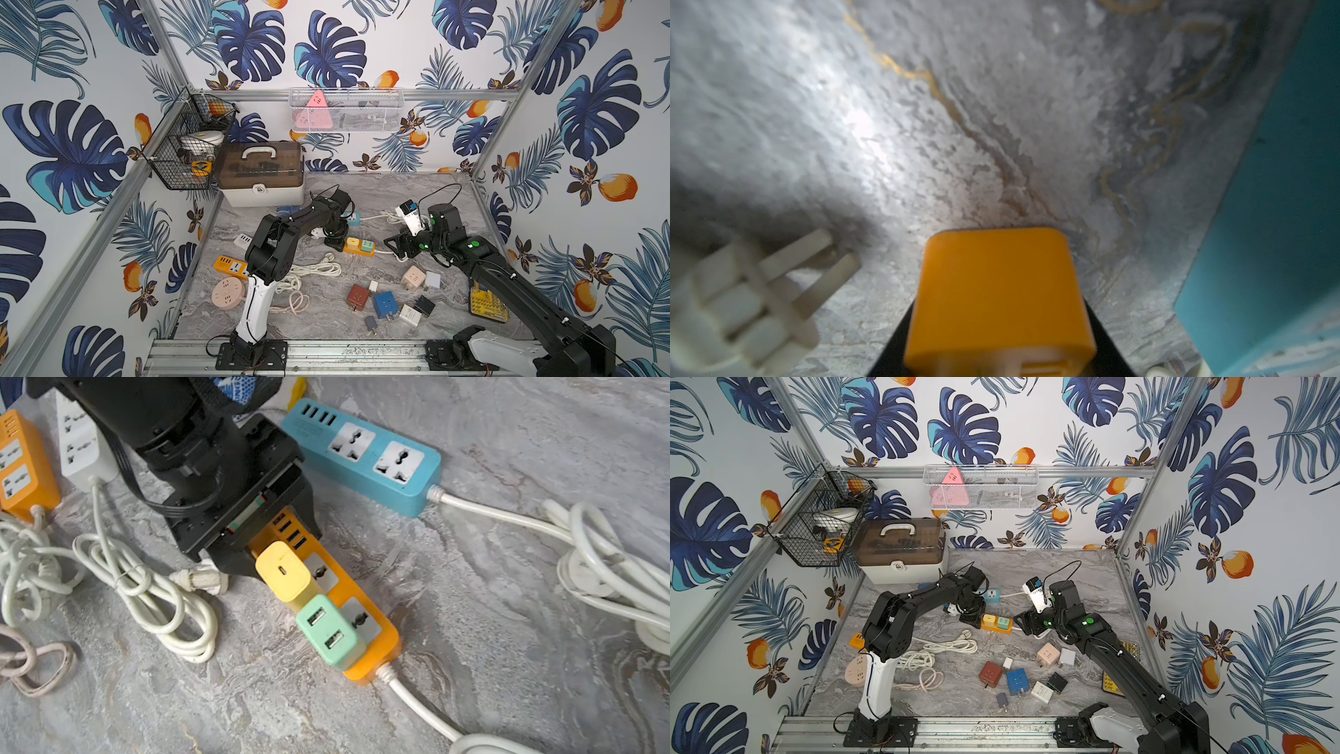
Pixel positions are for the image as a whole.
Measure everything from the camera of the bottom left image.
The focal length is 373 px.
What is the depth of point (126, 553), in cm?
36.9
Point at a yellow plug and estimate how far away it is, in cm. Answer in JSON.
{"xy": [284, 571], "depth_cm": 25.6}
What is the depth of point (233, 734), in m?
0.30
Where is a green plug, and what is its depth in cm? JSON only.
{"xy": [327, 631], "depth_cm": 23.9}
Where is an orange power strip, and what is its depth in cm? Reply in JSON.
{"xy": [373, 660], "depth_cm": 26.3}
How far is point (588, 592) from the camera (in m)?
0.25
